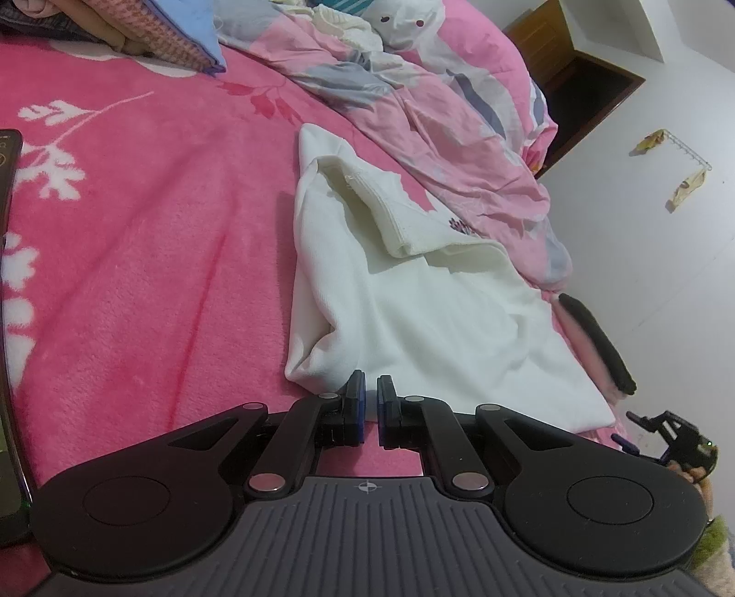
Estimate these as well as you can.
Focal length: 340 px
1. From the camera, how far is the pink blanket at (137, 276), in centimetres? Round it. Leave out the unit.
11
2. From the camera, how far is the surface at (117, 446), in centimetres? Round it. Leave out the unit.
7
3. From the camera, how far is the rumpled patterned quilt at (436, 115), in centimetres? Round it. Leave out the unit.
60
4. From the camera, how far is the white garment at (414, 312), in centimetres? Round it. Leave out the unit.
20
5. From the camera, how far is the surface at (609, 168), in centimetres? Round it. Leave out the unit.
159
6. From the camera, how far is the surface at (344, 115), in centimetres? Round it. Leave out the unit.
51
